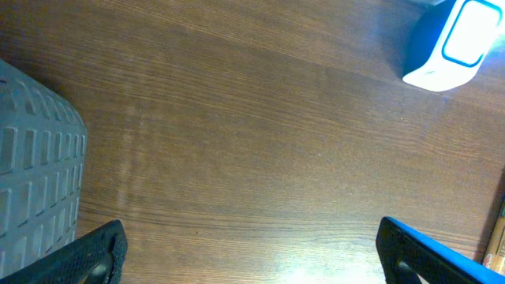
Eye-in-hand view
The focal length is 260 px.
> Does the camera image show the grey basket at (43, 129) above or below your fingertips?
Above
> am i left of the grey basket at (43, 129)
No
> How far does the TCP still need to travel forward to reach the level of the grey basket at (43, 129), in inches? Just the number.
4.0
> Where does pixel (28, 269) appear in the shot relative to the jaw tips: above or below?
Below
